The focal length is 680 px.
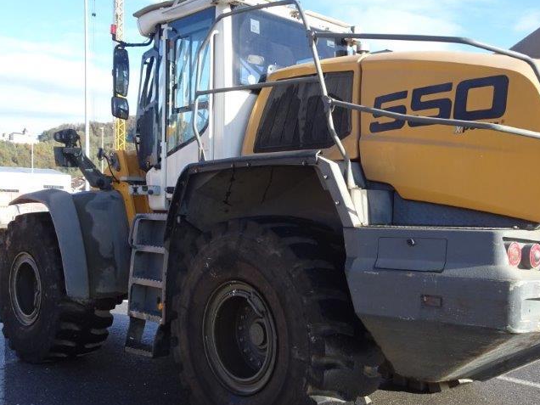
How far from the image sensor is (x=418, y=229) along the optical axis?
3214 millimetres

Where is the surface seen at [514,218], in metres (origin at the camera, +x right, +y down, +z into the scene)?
(1.20, 0.08, 3.31)

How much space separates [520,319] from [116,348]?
184 inches

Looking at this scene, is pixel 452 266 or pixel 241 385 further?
pixel 241 385

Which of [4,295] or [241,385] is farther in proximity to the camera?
[4,295]

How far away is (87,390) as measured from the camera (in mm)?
5181

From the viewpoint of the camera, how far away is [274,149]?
14.6ft

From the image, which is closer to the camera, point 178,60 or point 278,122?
point 278,122

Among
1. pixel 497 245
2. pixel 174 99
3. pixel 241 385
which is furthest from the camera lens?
pixel 174 99

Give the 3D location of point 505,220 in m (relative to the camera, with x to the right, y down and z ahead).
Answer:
(1.17, 0.09, 3.34)

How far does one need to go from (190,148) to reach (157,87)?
0.87 m

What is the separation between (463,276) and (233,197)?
1.85 metres

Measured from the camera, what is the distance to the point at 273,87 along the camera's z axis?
4.54 metres

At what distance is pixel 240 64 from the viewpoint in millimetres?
4840

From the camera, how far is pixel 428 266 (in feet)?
10.2

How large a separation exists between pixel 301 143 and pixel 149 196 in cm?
181

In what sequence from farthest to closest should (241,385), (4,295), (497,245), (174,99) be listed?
(4,295)
(174,99)
(241,385)
(497,245)

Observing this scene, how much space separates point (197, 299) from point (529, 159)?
6.86 feet

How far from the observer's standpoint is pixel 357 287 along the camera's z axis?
3.32 m

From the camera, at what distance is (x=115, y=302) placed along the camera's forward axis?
5855 millimetres

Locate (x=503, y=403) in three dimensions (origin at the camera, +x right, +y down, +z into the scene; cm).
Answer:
(167, 144, 473)

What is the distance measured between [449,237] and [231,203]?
177 centimetres

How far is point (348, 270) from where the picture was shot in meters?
3.38
